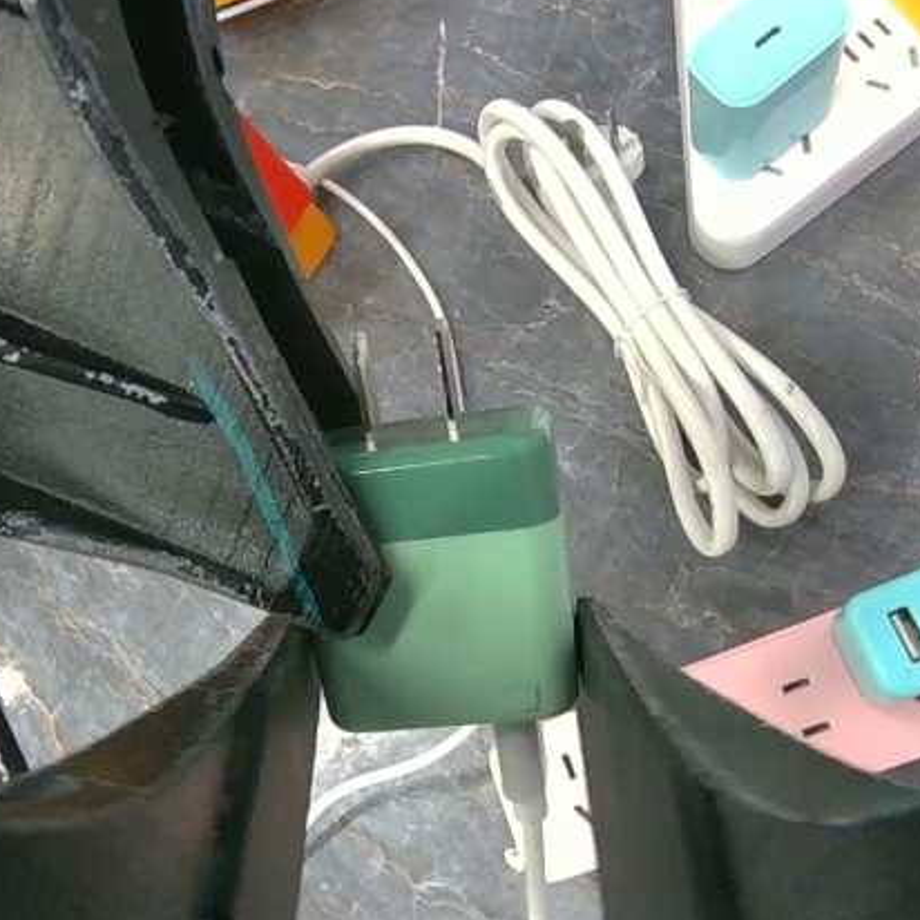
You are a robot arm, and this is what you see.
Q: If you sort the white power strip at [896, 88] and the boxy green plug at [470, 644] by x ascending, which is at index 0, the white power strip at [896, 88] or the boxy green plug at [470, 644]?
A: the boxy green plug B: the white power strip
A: A
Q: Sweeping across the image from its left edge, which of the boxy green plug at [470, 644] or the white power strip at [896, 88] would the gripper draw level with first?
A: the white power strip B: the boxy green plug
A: B
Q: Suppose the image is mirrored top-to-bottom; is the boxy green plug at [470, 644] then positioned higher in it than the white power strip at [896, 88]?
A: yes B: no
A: A
